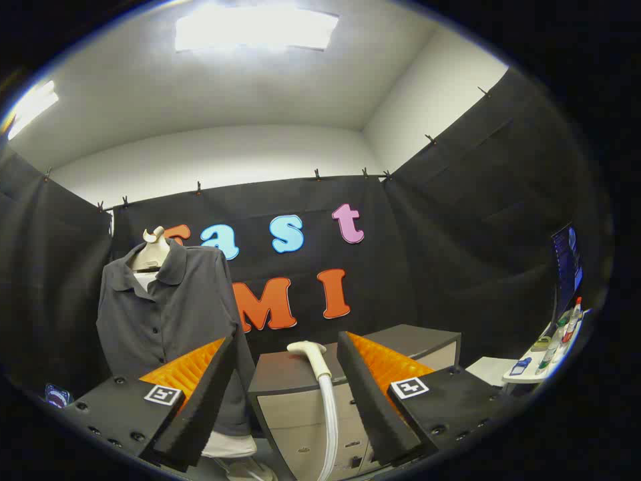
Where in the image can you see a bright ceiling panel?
(254, 28)

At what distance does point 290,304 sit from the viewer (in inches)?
45.50

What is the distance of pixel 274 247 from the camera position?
124.4cm

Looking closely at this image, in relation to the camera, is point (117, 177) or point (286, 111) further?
point (286, 111)

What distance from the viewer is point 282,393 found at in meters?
0.346

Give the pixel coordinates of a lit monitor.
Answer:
(565, 267)

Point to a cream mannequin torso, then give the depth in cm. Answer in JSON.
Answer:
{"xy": [153, 250], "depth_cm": 51.1}

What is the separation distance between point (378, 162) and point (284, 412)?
2.995 m

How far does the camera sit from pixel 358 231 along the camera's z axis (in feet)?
4.780

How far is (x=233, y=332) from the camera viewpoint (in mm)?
447

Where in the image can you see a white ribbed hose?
(329, 417)

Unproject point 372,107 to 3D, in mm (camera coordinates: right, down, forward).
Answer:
(831, -2115, 2474)

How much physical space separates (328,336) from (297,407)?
33.28 inches

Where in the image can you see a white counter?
[533, 374]

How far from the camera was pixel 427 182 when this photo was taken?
1352mm

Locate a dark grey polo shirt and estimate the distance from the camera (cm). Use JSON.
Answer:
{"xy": [164, 314], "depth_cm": 42.4}

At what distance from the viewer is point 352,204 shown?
1541 millimetres

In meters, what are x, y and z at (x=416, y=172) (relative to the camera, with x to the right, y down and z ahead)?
(0.730, -0.568, 1.440)

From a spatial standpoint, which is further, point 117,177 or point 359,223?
point 117,177

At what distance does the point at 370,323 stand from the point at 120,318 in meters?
1.278

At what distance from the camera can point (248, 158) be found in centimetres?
221.8

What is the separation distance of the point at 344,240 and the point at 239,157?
1.693 m

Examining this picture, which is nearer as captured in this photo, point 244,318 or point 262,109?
point 244,318
